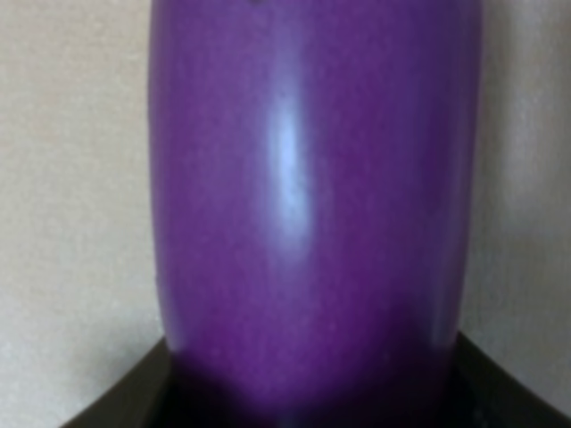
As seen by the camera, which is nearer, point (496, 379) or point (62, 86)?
point (496, 379)

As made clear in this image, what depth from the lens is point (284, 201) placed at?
0.229 feet

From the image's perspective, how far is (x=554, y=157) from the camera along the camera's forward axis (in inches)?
4.61

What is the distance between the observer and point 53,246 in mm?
126

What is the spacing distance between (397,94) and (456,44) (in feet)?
0.041

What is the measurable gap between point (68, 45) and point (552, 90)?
10.1cm

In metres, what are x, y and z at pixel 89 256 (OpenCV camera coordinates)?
(-0.045, 0.010, 0.127)

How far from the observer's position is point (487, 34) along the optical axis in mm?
111

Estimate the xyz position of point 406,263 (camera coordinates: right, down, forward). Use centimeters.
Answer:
(1.7, 0.7, 7.4)

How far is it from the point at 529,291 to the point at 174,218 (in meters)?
0.088

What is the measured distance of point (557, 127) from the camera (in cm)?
11.5

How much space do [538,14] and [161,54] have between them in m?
0.078

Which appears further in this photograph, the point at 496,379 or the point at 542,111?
the point at 542,111

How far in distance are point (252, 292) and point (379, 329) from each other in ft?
0.059

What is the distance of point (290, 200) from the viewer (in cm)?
7.0

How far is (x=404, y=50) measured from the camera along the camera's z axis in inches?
2.73

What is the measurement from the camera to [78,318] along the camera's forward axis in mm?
131

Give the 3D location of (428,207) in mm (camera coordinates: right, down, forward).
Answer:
(20, -1, 75)

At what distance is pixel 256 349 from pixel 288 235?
1.7 cm

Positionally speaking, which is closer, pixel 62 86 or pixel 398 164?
pixel 398 164

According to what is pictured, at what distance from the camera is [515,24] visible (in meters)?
0.110
